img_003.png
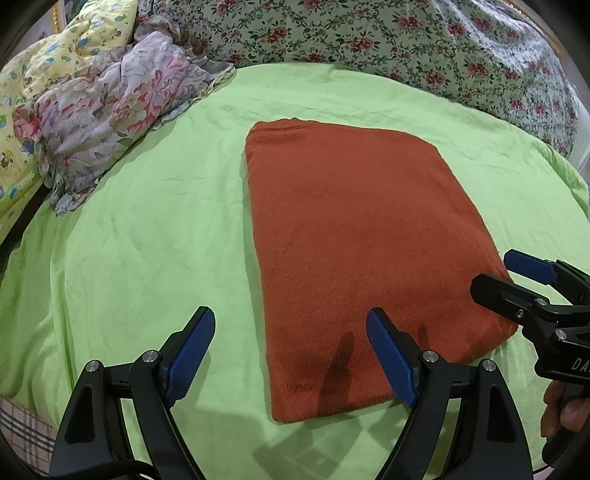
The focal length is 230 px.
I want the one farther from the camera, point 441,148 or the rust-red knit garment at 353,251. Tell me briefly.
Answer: Point 441,148, by depth.
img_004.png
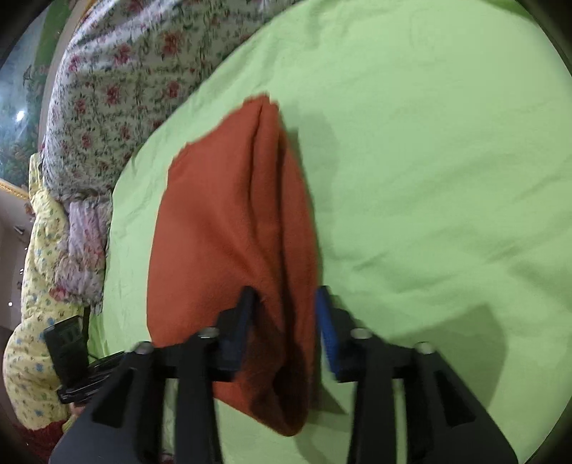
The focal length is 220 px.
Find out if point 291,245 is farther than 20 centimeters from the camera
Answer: Nope
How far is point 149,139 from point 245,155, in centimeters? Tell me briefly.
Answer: 43.2 centimeters or so.
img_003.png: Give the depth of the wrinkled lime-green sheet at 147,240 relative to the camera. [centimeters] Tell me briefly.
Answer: Maybe 22.0 centimeters.
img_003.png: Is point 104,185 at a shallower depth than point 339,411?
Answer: Nope
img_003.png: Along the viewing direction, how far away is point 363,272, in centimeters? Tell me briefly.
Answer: Approximately 15.2 centimeters.
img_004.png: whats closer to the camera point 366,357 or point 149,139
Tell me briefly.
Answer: Point 366,357 is closer to the camera.
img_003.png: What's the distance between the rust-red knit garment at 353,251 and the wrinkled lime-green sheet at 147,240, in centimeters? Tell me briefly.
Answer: Straight line: 21.6 centimeters.
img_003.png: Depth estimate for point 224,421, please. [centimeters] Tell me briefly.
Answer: Its depth is about 13.3 centimeters.
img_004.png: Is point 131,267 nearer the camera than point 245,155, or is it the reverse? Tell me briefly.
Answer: Point 245,155, it seems.
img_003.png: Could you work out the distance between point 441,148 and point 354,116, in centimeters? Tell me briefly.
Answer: About 15.9 centimeters, straight-line.
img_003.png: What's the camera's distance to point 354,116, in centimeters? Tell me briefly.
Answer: I'd estimate 32.1 centimeters.
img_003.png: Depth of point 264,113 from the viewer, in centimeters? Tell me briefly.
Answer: Estimated at 32.8 centimeters.
